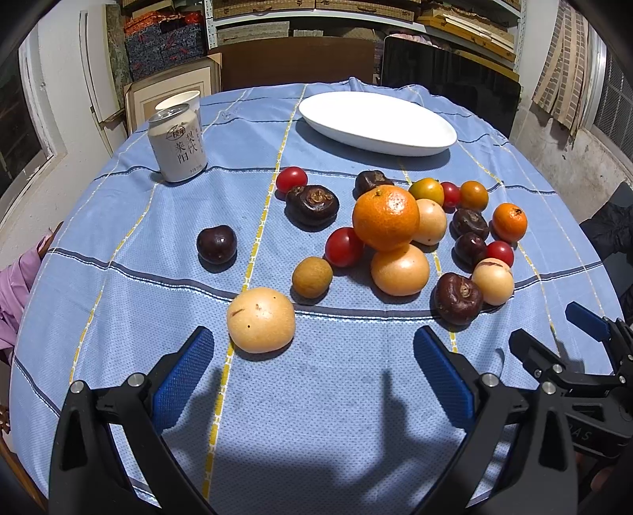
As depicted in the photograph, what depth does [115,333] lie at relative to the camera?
0.14 meters

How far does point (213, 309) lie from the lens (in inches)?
6.55

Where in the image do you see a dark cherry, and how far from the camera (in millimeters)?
(216,243), 174 millimeters

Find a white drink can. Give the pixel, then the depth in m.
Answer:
[177,145], 0.224 m

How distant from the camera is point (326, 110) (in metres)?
0.37

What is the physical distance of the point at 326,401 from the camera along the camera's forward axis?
0.13 m

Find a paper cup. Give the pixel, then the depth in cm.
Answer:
[183, 98], 27.1 cm

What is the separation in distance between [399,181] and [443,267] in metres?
0.12

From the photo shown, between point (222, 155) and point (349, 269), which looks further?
point (222, 155)

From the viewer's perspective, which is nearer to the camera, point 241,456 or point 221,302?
point 241,456

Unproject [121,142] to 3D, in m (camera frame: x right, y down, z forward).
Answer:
(-1.196, -0.745, 1.031)

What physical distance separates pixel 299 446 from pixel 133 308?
166 mm

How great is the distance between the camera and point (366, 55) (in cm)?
93.9

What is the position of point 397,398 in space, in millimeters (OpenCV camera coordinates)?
(54, 87, 129)

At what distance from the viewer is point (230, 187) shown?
0.828 feet

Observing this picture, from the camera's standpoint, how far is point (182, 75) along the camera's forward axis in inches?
35.56

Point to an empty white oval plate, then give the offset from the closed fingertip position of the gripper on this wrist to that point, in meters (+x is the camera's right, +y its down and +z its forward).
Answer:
(376, 121), offset (0.113, -0.283, 0.241)

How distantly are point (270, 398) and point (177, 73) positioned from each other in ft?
5.06

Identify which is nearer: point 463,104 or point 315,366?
point 315,366

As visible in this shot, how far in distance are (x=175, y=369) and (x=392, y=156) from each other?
334 mm

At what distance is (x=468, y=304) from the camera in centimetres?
14.8

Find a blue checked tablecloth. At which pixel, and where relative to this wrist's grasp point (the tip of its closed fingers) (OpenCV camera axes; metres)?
(316,376), offset (0.003, 0.038, 0.010)
